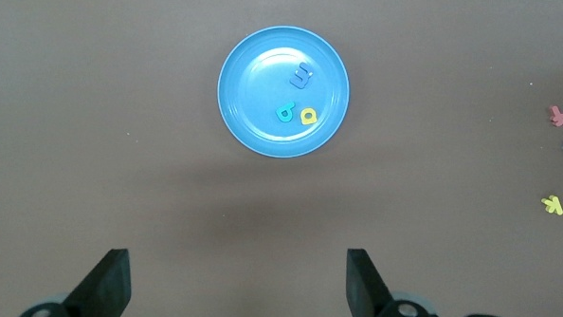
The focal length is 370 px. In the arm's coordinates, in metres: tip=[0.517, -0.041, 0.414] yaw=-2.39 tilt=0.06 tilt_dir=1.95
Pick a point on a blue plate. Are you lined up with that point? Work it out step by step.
Blue plate: pixel (256, 75)
Spot straight below the gripper: (262, 118)
Gap right in the image ≈ -0.008 m
Gap up in the image ≈ 0.066 m
Image right, in the arm's axes = (cos(yaw), sin(yaw)) = (cos(-2.39), sin(-2.39)) = (-0.731, -0.683)
Image up, in the arm's axes = (-sin(yaw), cos(yaw)) = (0.683, -0.731)
Move = gap right × image right + gap up × image up = -0.008 × (-0.731, -0.683) + 0.066 × (0.683, -0.731) = (0.051, -0.043) m
Goal = tip + move = (0.517, -0.041) + (0.051, -0.043) = (0.568, -0.084) m
Length of the move = √(0.051² + (-0.043)²) = 0.067 m
Lined up (within 0.02 m)? 0.067 ≥ 0.02, so no
